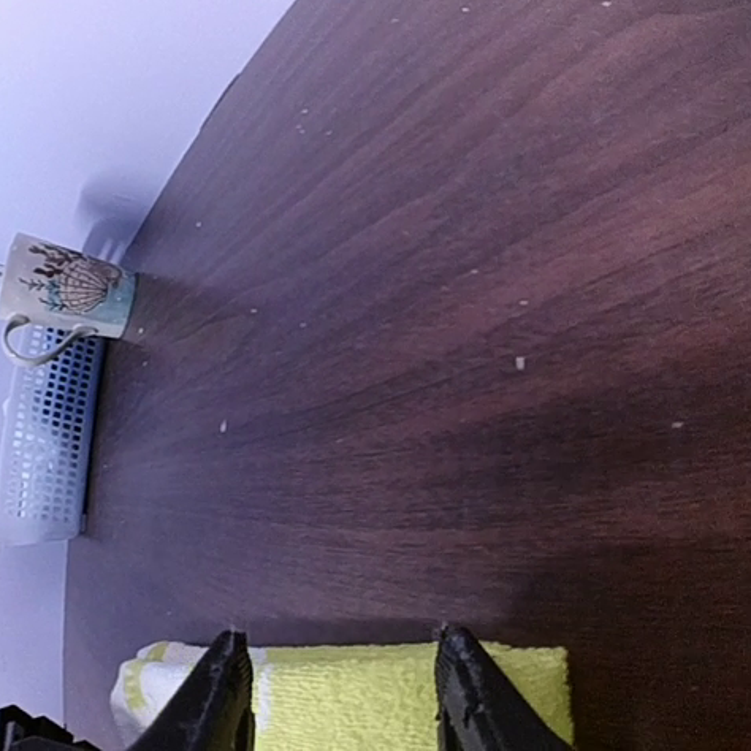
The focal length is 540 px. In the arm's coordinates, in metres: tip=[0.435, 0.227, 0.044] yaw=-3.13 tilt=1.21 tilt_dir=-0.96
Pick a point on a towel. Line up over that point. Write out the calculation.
Towel: pixel (354, 696)
Where the gripper would land: (421, 648)
Offset right in the picture ≈ -0.018 m
Offset up in the picture ≈ -0.012 m
Picture right, in the arm's axes = (cos(yaw), sin(yaw)) = (cos(-3.13), sin(-3.13)) = (-1.000, -0.012)
Picture up, in the arm's axes = (-sin(yaw), cos(yaw)) = (0.012, -1.000)
Move = offset right · picture right + offset up · picture up = -0.018 · (-1.000, -0.012) + (-0.012) · (0.012, -1.000) = (0.018, 0.012) m
New position = tip + move = (0.435, 0.227) + (0.018, 0.012) = (0.453, 0.239) m
Distance to move = √(0.018² + 0.012²) = 0.022 m
Already lined up (within 0.02 m)? 0.022 ≥ 0.02, so no
